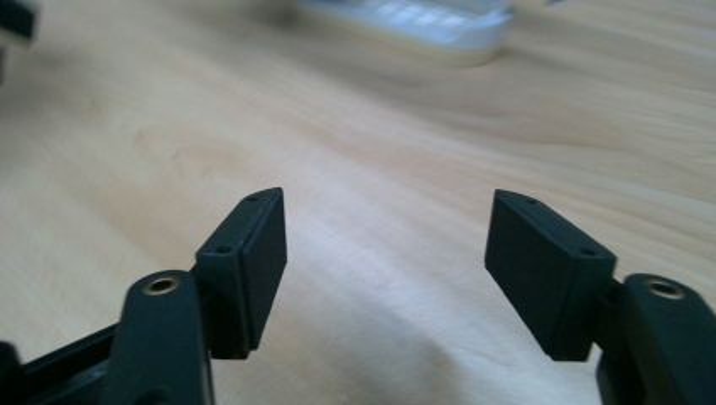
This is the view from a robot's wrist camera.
Q1. At what distance from the camera does pixel (341, 383) appear? A rough figure will do.
A1. 5 inches

Q2. Could you check which is nearer to the camera, pixel (392, 157) or pixel (554, 27)?
A2. Pixel (392, 157)

Q3. What's the camera's distance to pixel (237, 159)? A rough figure will do.
A3. 7 inches

Q4. Who's closer to the camera, pixel (365, 373) or pixel (522, 198)?
A4. Pixel (522, 198)

Q5. Estimate how far from the lens pixel (218, 162) is. A rough figure will do.
A5. 7 inches

Q6. Roughly how far is pixel (237, 159) from pixel (365, 373) in the actual scene? A rough figure will do.
A6. 5 inches

Q7. how far pixel (341, 383) from pixel (392, 157)
A rough figure will do.
A7. 4 inches

